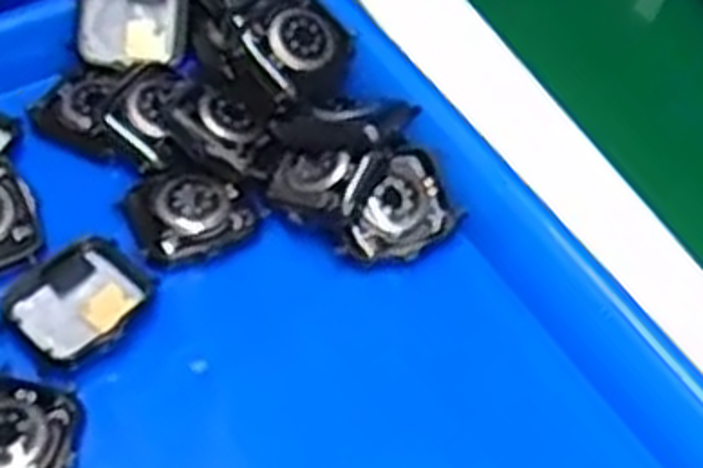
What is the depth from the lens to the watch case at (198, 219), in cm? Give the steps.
Opposite edges: (123, 215), (259, 215)
Physical size across the line of sight ≈ 4.8 cm
Size in pixels = 259 − 123 = 136 px
Focal length ≈ 1270 px
Distance from the camera = focal length × physical size / size in pixels = 1270 × 4.8 / 136 = 44.8 cm
